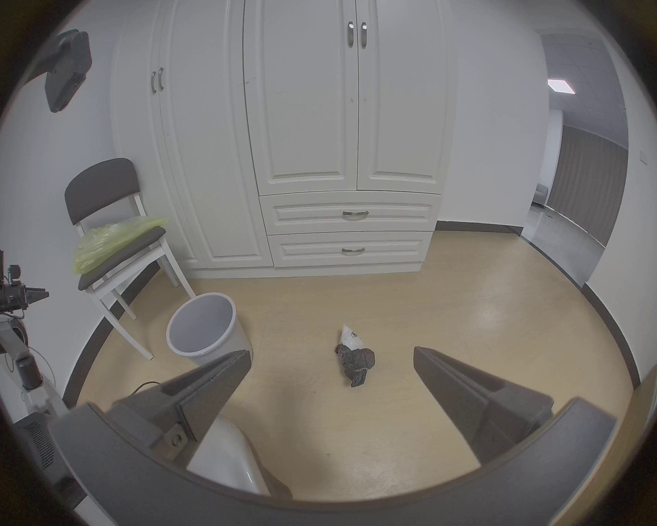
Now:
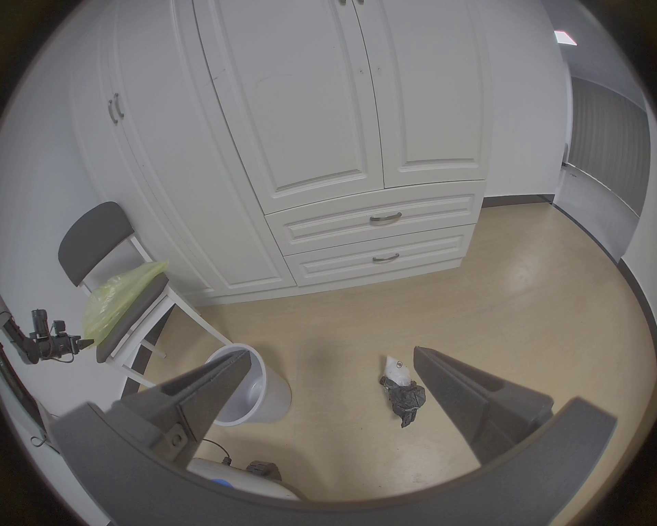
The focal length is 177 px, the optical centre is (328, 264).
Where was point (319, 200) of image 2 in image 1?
[305, 191]
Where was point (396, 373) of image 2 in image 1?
[350, 340]
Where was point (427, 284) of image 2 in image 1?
[388, 281]
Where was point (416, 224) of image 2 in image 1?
[380, 224]
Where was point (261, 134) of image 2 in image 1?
[271, 132]
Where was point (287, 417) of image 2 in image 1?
[246, 377]
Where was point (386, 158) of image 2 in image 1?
[361, 166]
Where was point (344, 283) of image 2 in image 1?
[315, 270]
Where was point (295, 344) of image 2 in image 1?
[263, 315]
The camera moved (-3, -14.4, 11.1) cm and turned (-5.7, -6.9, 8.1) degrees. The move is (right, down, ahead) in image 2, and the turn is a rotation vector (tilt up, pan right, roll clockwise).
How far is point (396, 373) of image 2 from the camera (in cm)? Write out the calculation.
In image 1: (350, 340)
Lens distortion: too large to triangulate
Estimated depth ≈ 46.2 cm
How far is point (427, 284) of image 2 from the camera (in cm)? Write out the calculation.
In image 1: (388, 281)
Lens distortion: too large to triangulate
Estimated depth ≈ 74.5 cm
